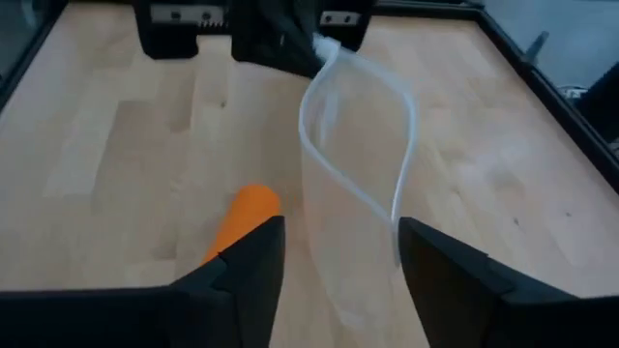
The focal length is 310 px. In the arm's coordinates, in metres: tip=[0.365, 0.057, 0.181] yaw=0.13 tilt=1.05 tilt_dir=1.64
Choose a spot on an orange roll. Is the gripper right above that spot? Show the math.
Orange roll: at (254, 207)
Going straight down, the gripper lands at: (301, 341)
Error right in the picture ≈ -0.047 m
Error up in the picture ≈ 0.100 m
Picture right, in the arm's axes = (cos(yaw), sin(yaw)) = (cos(0.13), sin(0.13)) = (0.992, 0.130)
Picture up, in the arm's axes = (-sin(yaw), cos(yaw)) = (-0.130, 0.992)
Move = error right * picture right + error up * picture up = -0.047 * (0.992, 0.130) + 0.100 * (-0.130, 0.992) = (-0.060, 0.093) m
Target = tip + move = (0.365, 0.057) + (-0.060, 0.093) = (0.305, 0.150) m
Distance to move = sqrt((-0.060)^2 + 0.093^2) = 0.111 m
Lined up (within 0.02 m)? 0.111 >= 0.02, so no
